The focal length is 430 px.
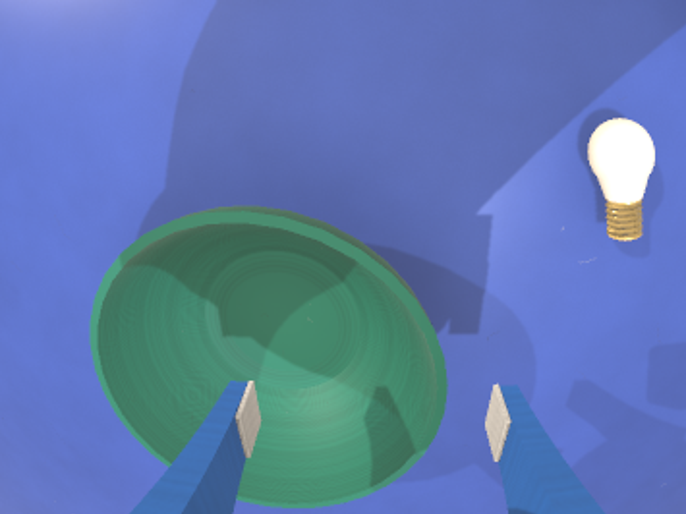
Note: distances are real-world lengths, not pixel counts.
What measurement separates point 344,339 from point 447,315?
40mm

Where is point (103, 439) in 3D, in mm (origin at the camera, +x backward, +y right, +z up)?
(-207, -139, -103)

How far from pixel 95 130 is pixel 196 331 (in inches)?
3.48

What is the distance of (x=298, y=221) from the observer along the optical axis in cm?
10.2

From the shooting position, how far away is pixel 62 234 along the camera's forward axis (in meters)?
0.161

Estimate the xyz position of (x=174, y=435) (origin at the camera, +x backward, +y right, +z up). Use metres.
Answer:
(-0.149, -0.065, -0.068)

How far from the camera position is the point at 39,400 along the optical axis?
203 mm

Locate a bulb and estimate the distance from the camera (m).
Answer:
[623,172], 0.114 m

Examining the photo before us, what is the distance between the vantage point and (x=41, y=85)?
0.451ft

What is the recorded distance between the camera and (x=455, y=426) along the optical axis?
0.598 feet

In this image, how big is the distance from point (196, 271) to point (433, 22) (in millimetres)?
118

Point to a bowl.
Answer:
[277, 335]

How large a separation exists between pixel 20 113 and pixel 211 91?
93mm

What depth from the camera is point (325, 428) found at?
0.164 meters

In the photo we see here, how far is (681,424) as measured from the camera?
0.178m

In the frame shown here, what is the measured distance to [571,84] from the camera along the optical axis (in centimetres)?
12.6
